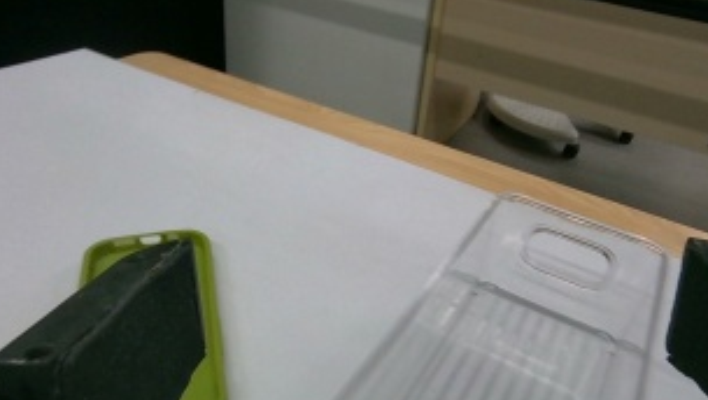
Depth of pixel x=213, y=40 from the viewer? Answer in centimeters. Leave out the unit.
167.3
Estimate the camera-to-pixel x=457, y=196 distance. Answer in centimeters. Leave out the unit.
43.1
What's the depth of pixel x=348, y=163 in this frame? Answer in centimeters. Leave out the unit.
46.9
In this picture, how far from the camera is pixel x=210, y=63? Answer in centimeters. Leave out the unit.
172.0
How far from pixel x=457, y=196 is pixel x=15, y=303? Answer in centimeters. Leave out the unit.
31.9
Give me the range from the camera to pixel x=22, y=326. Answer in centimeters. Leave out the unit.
28.9
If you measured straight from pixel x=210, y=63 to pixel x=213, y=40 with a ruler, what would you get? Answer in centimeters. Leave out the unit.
8.0
